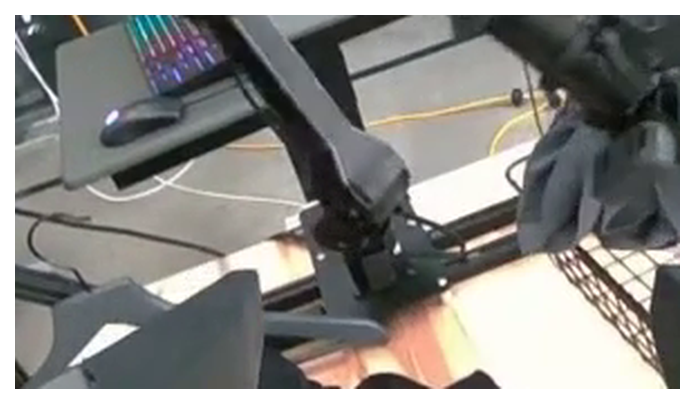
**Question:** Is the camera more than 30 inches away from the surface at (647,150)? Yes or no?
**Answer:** No

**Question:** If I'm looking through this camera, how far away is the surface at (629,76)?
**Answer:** 17.7 inches

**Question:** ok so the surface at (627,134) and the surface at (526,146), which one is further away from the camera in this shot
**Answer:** The surface at (526,146)

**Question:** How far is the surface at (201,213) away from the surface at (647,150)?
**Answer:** 93.1 inches

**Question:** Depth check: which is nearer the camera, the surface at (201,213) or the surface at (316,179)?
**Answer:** The surface at (316,179)

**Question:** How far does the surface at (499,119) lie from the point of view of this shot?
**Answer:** 102.2 inches

